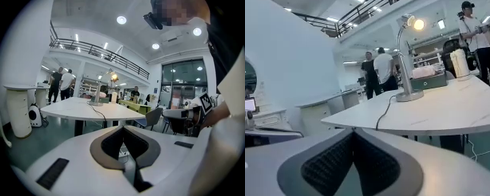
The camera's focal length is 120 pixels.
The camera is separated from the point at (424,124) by 30 cm.
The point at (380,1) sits 332 cm from the camera.
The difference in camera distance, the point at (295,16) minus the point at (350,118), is 116 cm.
